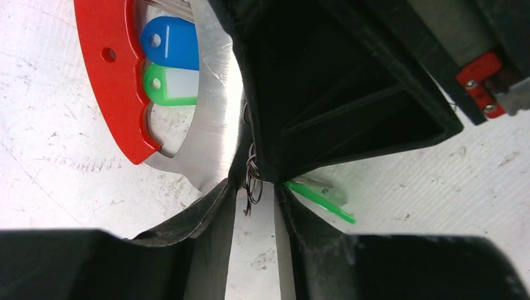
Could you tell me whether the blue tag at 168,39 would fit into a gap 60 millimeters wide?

yes

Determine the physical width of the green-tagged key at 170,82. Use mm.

19 millimeters

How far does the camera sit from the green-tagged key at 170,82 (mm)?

136 millimeters

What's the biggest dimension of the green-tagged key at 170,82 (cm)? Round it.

3 centimeters

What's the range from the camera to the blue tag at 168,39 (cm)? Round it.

12 centimeters

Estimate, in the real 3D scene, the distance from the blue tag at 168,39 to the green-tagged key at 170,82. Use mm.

21 millimeters

